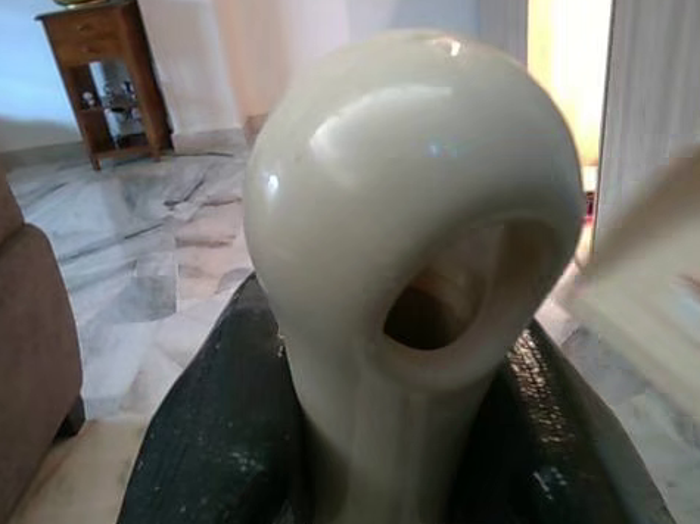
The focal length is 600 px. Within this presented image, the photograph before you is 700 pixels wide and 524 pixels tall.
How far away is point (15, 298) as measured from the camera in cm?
92.2

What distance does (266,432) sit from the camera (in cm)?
6.1

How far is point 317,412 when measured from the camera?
0.06 m

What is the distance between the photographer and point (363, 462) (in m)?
0.07

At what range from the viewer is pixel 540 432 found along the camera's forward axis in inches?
2.56

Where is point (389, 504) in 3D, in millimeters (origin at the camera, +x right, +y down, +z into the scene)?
(5, 28, 69)

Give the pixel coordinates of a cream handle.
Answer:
(411, 268)

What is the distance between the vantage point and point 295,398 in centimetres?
6.4

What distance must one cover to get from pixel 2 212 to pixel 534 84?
1051 mm

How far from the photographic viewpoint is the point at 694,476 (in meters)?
0.94

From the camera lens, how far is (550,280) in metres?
0.06

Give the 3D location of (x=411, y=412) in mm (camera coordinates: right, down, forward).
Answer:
(6, 15, 60)

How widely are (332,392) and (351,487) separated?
0.62 inches
